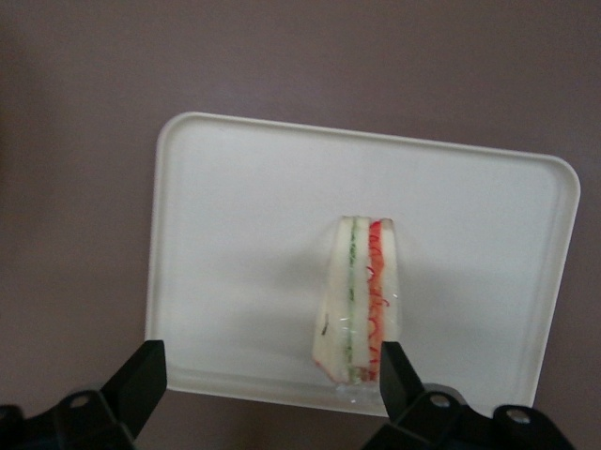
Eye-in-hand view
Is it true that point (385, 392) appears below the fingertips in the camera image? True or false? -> True.
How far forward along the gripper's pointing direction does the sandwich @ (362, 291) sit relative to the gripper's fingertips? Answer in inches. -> 3.3 in along the approach axis.
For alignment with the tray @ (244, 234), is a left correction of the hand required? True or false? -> True
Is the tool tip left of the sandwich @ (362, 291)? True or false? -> True
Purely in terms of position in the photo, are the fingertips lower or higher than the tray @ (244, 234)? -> The fingertips are lower in the photo.
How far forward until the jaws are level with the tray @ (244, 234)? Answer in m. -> About 0.188 m along the axis.
